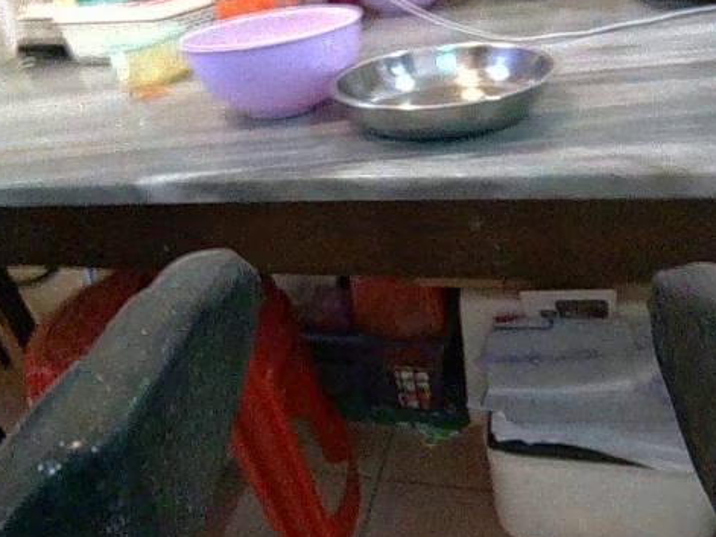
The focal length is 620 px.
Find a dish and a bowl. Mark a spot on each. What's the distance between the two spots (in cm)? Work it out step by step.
Dish: pixel (441, 84), depth ≈ 46.8 cm
Bowl: pixel (271, 57), depth ≈ 42.6 cm
Gap across the image ≈ 12.0 cm
Depth gap = 46.8 − 42.6 = 4.2 cm
Total distance = √(gap across the image² + depth gap²) = √(12.0² + 4.2²) = 12.7 cm
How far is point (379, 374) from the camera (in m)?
1.113
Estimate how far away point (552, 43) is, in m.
0.572
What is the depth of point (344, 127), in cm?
43.9
